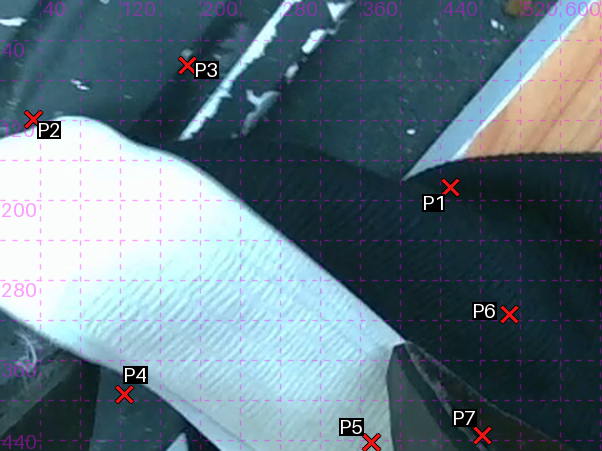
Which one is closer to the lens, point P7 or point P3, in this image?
Point P7

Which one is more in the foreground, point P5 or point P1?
Point P5

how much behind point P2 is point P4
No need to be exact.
1 in

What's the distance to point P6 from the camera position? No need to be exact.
6 in

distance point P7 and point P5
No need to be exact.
2 in

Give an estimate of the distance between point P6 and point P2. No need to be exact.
4 in

